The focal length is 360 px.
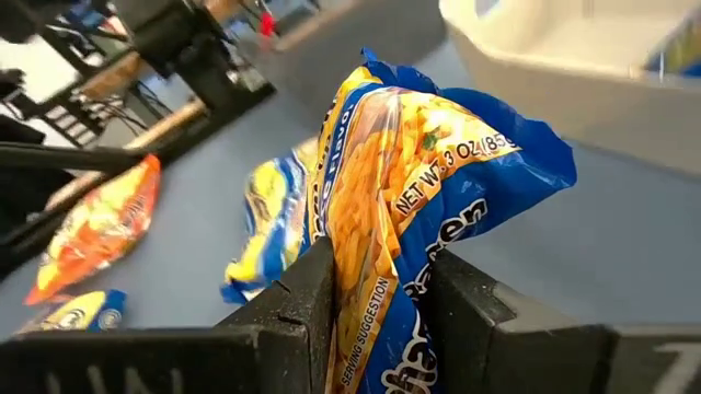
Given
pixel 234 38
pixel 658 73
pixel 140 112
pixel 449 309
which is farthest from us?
pixel 140 112

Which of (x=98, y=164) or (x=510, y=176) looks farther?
(x=98, y=164)

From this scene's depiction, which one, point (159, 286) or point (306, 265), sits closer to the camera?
point (306, 265)

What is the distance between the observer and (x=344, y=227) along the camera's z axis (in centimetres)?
9.2

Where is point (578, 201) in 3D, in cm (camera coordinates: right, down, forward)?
(12.1, 0.4, 18.6)

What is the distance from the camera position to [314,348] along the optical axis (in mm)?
67

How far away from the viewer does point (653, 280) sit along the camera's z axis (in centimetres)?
14.9

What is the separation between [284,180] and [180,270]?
127 millimetres

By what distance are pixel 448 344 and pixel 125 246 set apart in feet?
1.18

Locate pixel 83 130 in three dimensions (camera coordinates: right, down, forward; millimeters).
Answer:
(-1056, -251, 1411)

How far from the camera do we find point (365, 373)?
0.270 ft

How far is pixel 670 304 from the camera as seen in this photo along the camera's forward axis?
141 millimetres

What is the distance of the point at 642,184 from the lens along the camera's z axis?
178 millimetres

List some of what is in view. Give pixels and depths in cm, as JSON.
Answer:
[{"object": "yellow-and-blue Maruchan packet", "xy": [422, 174], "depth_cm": 8.2}]

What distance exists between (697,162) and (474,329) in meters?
0.18

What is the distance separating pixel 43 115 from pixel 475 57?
65.29 inches

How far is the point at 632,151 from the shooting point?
188mm

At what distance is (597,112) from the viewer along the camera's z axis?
0.622 feet
